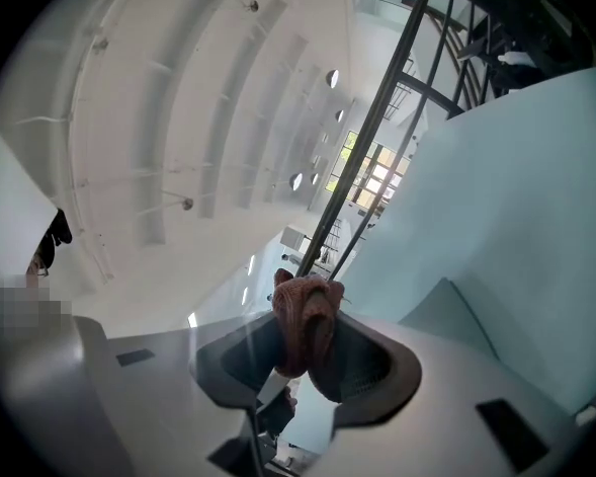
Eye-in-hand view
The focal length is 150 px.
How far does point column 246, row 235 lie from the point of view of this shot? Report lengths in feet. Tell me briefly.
Around 13.1 feet.
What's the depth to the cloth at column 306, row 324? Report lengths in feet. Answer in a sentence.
That's 0.3 feet.
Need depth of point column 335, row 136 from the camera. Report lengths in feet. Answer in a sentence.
It's 19.6 feet away.
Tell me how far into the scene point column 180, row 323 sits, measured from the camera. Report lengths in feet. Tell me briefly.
5.9 feet.
